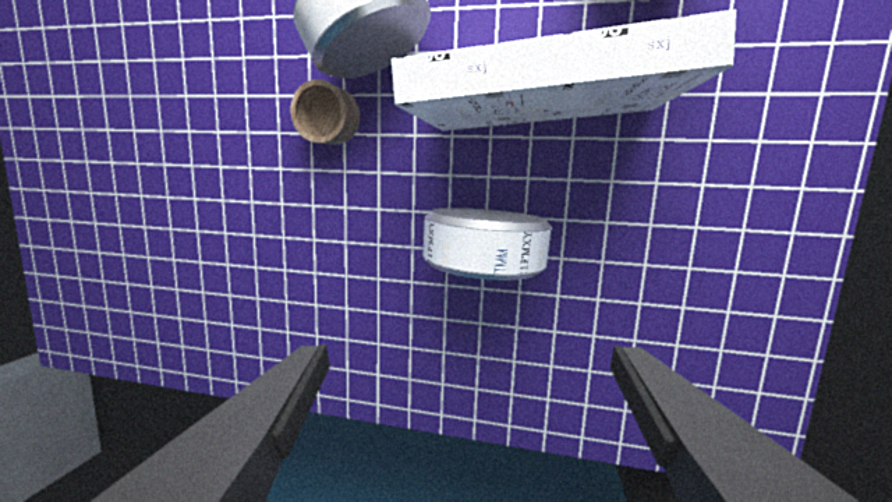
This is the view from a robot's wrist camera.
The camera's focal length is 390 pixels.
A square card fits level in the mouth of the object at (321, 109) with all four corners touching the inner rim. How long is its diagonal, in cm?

3.8 centimeters

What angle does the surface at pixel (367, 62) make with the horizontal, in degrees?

90 deg

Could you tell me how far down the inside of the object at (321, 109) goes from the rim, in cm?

2.3 centimeters

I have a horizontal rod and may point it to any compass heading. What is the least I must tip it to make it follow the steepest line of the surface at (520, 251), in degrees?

36 deg

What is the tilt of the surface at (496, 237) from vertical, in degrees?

76 deg

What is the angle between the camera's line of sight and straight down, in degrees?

16 deg

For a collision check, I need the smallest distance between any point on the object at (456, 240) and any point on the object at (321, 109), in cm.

9.4 centimeters

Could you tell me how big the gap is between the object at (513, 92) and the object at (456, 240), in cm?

5.8 centimeters

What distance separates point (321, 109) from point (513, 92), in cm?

19.1 centimeters

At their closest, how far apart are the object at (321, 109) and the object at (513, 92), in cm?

6.7 centimeters

